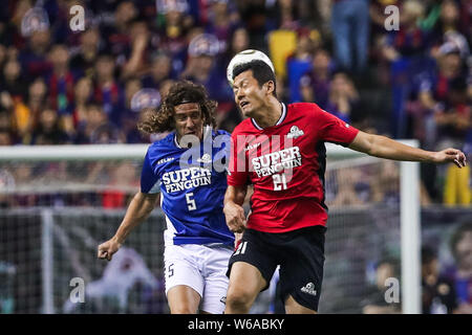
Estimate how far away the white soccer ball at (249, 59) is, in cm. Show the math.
Endpoints: (226, 68), (274, 69)
Real size ~ 28.3 cm
Apparent size = sqrt((274 - 226)**2 + (69 - 68)**2) = 48 px
Focal length ~ 1840 px
Distance = focal length * real size / apparent size = 1840 * 28.3 / 48 = 1084.8 cm
